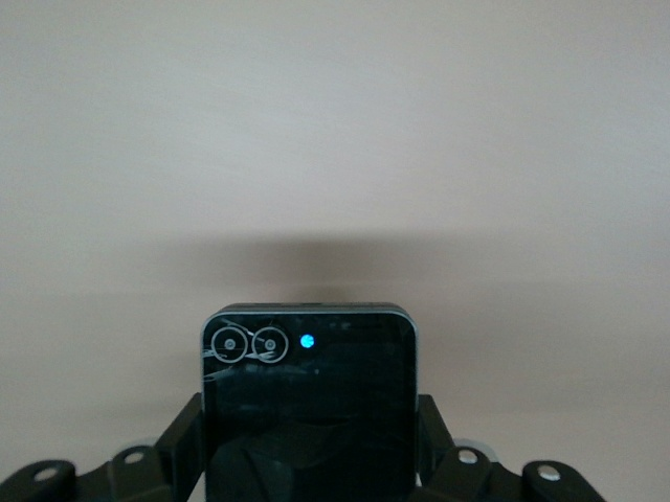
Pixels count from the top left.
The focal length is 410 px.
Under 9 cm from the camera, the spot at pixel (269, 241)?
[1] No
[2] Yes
[1]
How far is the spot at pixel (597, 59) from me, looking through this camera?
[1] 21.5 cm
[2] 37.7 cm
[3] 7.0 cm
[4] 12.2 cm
[1]
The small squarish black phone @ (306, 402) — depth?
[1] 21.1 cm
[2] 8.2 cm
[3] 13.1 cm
[3]
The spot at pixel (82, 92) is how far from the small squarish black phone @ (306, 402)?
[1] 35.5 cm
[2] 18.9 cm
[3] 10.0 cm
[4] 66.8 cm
[2]
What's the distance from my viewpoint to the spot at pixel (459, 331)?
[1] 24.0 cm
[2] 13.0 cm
[1]
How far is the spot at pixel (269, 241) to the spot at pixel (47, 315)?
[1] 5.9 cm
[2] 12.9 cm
[2]
